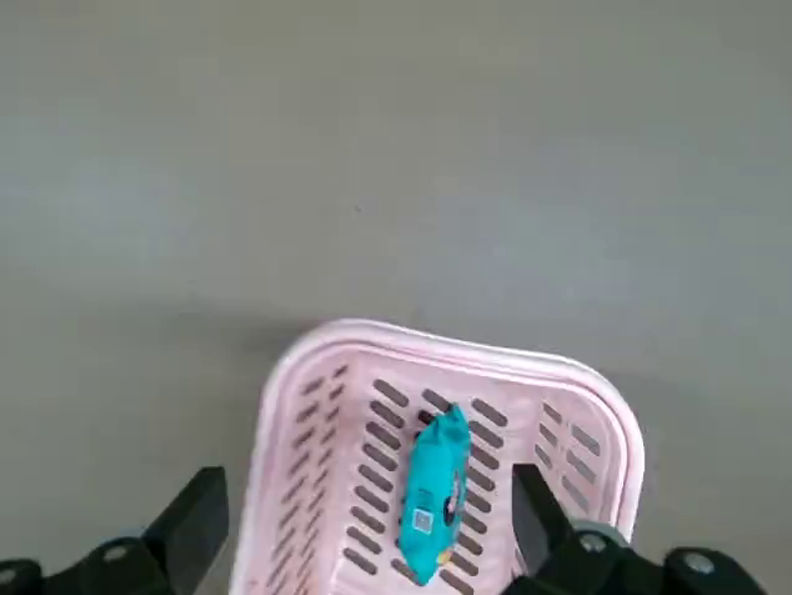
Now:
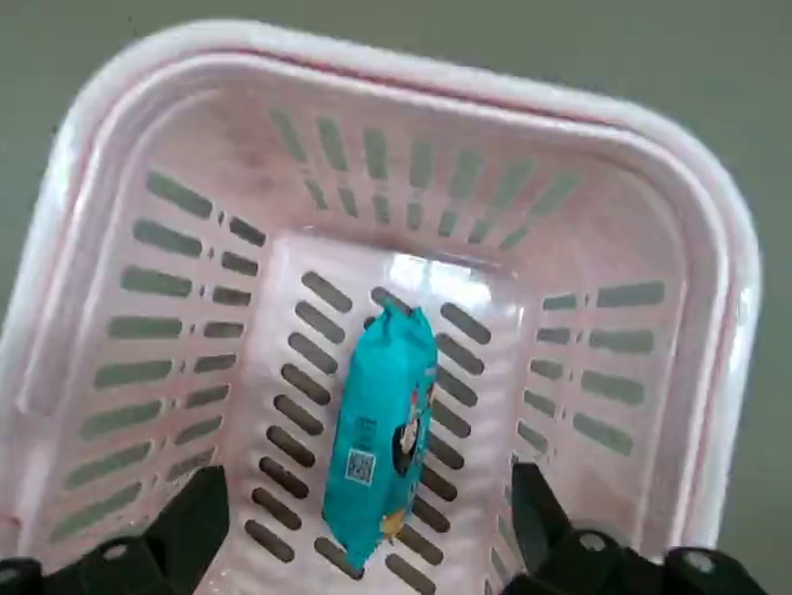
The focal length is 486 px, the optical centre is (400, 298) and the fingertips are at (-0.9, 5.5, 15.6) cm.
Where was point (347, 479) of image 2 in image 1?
[414, 528]
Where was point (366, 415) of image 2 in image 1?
[424, 488]
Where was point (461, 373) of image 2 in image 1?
[487, 447]
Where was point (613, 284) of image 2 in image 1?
[579, 427]
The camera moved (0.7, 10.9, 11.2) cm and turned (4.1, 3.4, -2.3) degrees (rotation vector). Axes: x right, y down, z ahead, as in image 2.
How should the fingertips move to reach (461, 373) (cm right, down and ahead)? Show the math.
Same point in image 1: (487, 447)
Lens distortion: small
Corrected for the turn = (487, 447) rotated by (-4.1, -3.4, 2.3) degrees = (452, 487)
Parallax in y = 487 - 373 = 114 px
Pixels from centre = 487 - 298 = 189 px
Depth = (focal length * move down - pixels from centre * move ahead) / parallax = (486 * 10.9 - 189 * 11.2) / 114 = (5297.4 - 2116.8) / 114 = 3180.6 / 114 = 27.9 cm
Right of the camera = (x - centre x) * depth / focal length = (461 - 400) * 27.9 / 486 = 3.5 cm
Down from the camera = (y - centre y) * depth / focal length = (373 - 298) * 27.9 / 486 = 4.3 cm
From the fingertips = (right, down, depth) - fingertips = (3.5, 4.3, 27.9) - (-0.9, 5.5, 15.6) = (4.4, -1.2, 12.3) cm
Between the fingers? no
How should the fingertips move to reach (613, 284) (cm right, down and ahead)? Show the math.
Same point in image 1: (579, 427)
Lens distortion: small
Corrected for the turn = (579, 427) rotated by (-4.1, -3.4, 2.3) degrees = (544, 469)
Parallax in y = 469 - 284 = 185 px
Pixels from centre = 469 - 298 = 171 px
Depth = (focal length * move down - pixels from centre * move ahead) / parallax = (486 * 10.9 - 171 * 11.2) / 185 = (5297.4 - 1915.2) / 185 = 3382.2 / 185 = 18.3 cm
Right of the camera = (x - centre x) * depth / focal length = (613 - 400) * 18.3 / 486 = 8.0 cm
Down from the camera = (y - centre y) * depth / focal length = (284 - 298) * 18.3 / 486 = -0.5 cm
From the fingertips = (right, down, depth) - fingertips = (8.0, -0.5, 18.3) - (-0.9, 5.5, 15.6) = (8.9, -6.0, 2.7) cm
Between the fingers? no
